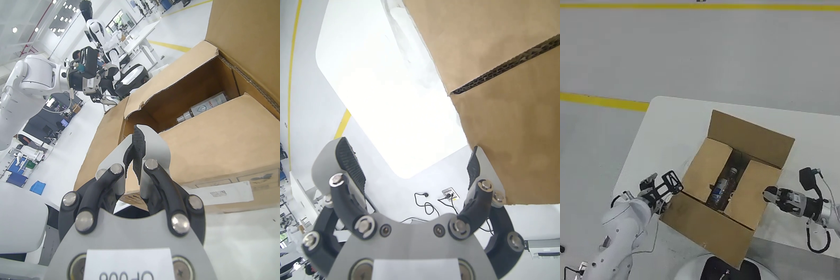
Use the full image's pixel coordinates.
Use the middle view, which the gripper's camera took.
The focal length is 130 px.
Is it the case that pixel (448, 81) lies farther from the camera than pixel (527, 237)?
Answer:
no
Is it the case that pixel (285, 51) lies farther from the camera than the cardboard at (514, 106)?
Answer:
yes
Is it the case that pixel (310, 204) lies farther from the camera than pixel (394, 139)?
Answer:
yes
